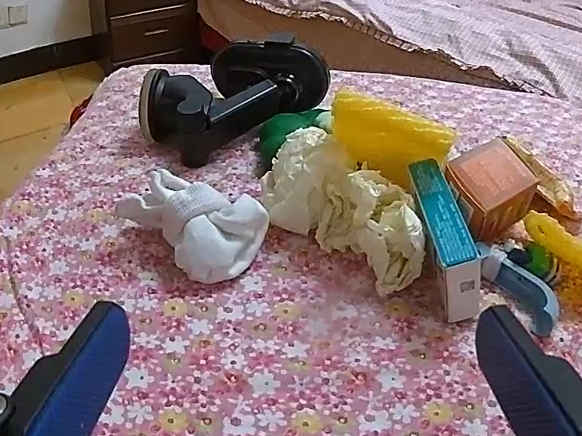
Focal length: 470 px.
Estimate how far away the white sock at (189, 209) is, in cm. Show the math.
True span ≈ 8.0 cm
Opposite edges: (149, 174), (251, 263)
Apparent span = √((251 - 149)² + (263 - 174)²) = 135 px
Distance = focal length × true span / apparent span = 470 × 8.0 / 135 = 27.9 cm
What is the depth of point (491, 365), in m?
0.100
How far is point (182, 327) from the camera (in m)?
0.232
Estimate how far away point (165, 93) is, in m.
0.360
